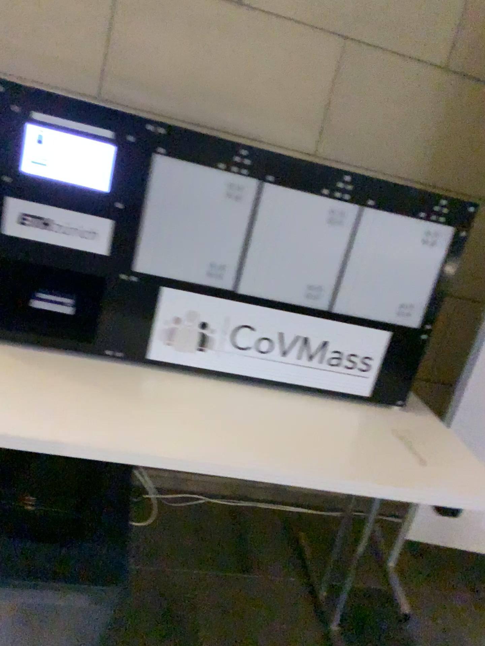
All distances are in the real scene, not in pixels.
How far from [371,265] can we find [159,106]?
3.34ft

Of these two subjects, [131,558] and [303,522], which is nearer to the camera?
[131,558]

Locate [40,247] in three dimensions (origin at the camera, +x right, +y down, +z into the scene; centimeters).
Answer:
(-41, -14, 108)

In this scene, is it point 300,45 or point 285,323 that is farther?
point 300,45

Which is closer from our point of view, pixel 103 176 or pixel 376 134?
pixel 103 176

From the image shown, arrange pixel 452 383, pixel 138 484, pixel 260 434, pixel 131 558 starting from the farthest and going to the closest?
pixel 452 383 > pixel 138 484 > pixel 131 558 > pixel 260 434

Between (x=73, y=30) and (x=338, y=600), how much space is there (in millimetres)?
1966

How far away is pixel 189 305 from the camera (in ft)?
3.79

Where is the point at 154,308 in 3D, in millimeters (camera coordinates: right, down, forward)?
(-188, -17, 1147)

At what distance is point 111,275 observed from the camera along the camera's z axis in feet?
3.67

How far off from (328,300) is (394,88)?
1092 millimetres

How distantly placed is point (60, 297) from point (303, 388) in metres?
0.59

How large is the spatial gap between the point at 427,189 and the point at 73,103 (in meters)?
1.42

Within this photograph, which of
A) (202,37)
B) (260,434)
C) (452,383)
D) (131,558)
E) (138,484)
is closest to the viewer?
(260,434)

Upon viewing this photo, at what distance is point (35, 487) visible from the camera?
1137 mm

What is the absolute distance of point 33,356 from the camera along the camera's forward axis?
110 centimetres

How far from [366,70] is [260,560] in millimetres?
1691

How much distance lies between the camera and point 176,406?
1.05m

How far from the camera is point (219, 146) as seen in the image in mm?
1060

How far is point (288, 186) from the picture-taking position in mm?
1114

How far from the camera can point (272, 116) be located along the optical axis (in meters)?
1.87

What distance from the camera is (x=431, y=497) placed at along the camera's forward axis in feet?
3.19

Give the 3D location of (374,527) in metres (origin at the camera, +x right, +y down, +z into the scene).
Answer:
(0.46, 0.74, 1.87)
